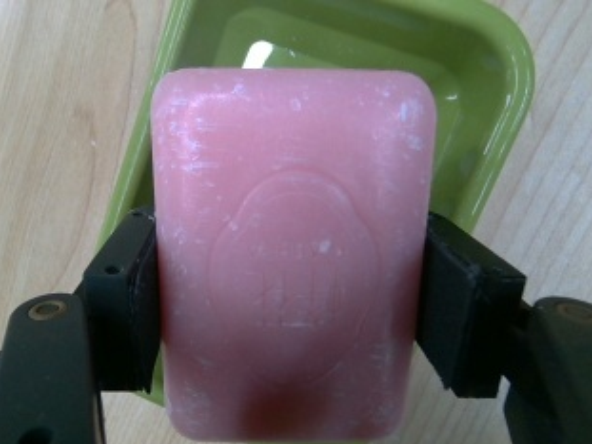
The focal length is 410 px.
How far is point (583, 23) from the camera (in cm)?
12.1
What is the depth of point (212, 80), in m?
0.07
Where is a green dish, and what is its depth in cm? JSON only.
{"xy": [448, 40], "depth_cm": 10.2}
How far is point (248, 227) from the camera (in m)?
0.07
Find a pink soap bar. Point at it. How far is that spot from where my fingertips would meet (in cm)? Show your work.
Where the fingertips would meet: pixel (276, 236), depth ≈ 11.2 cm
Pink soap bar: pixel (294, 147), depth ≈ 6.5 cm
Ahead = object depth − fingertip depth = 6.5 − 11.2 = -4.7 cm
Right of the fingertips ≈ -0.1 cm
Down from the fingertips ≈ -1.5 cm
Total distance = √(ahead² + right² + down²) = √((-4.7)² + (-0.1)² + (-1.5)²) = 4.9 cm
